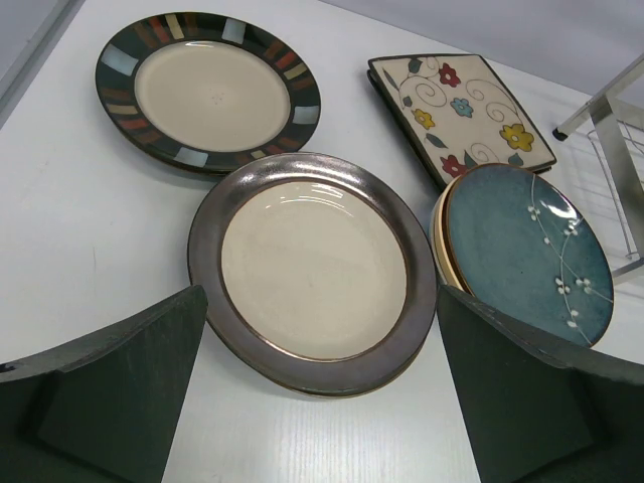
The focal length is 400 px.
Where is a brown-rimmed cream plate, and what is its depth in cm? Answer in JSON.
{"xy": [309, 257], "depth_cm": 36.0}
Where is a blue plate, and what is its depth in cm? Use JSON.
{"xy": [526, 252], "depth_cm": 42.5}
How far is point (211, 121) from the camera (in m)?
0.40
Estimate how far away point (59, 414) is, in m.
0.07
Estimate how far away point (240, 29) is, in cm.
45.5
